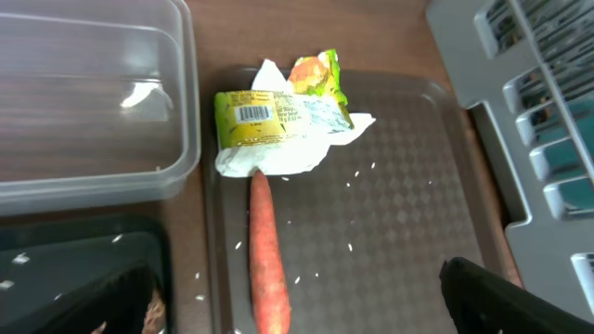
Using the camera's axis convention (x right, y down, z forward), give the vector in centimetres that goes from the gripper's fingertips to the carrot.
(-2.2, 5.6, 13.5)

